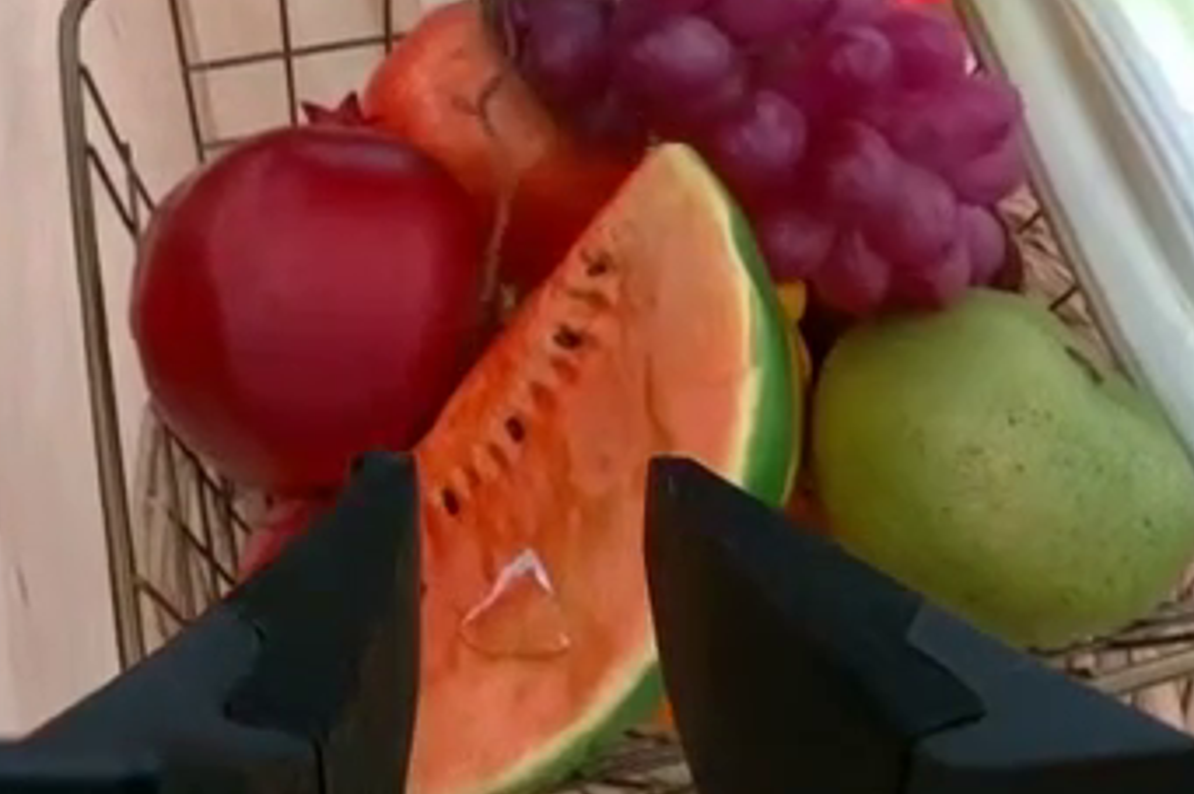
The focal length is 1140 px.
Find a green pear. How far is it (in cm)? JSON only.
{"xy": [1010, 473], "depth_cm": 21.5}
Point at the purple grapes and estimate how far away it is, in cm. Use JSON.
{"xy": [800, 68], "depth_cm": 22.7}
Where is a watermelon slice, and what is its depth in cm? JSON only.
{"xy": [593, 473], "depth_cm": 20.4}
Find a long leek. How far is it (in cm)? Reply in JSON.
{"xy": [1150, 194], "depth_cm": 25.1}
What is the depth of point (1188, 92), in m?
0.250
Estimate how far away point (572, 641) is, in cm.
19.9
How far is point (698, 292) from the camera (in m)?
0.200
